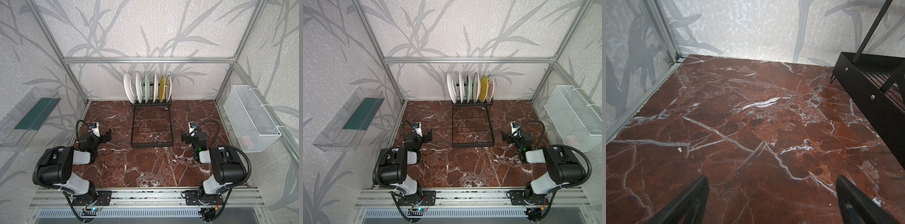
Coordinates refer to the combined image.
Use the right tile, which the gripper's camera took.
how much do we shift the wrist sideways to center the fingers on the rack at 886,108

right: 17.5 cm

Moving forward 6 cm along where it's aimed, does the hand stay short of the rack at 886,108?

yes

